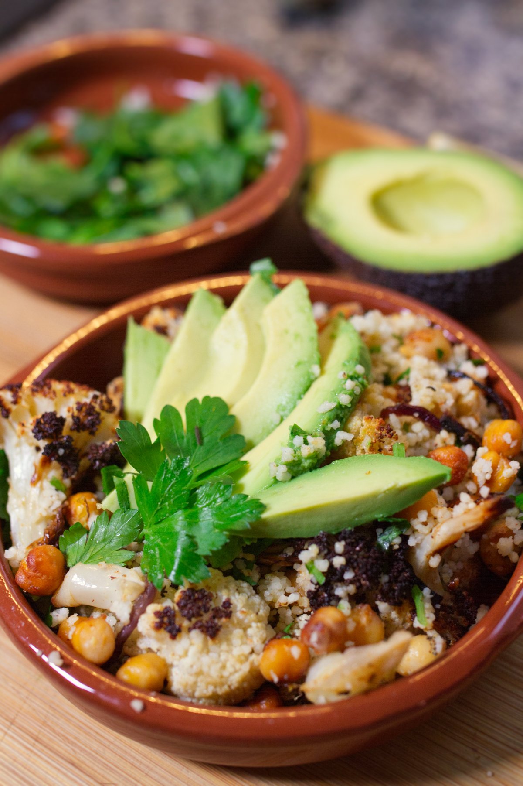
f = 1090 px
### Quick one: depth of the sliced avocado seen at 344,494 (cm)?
28.9 centimetres

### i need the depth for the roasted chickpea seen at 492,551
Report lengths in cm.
31.1 centimetres

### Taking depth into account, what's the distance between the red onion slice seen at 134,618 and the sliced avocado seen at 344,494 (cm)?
6.7 centimetres

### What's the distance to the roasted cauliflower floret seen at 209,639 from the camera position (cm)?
29.1 centimetres

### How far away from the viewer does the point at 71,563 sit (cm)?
31.1 centimetres

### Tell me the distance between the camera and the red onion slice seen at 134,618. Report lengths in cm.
29.7 centimetres

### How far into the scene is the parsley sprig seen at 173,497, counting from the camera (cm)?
30.8 centimetres

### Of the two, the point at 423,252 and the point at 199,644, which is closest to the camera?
the point at 199,644

